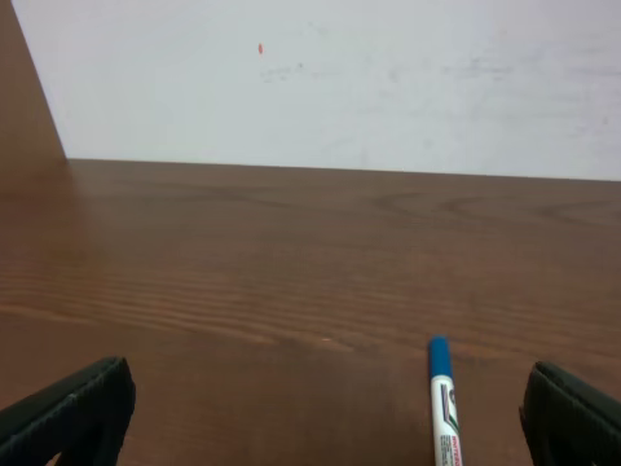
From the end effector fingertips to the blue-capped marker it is 7.4 inches.
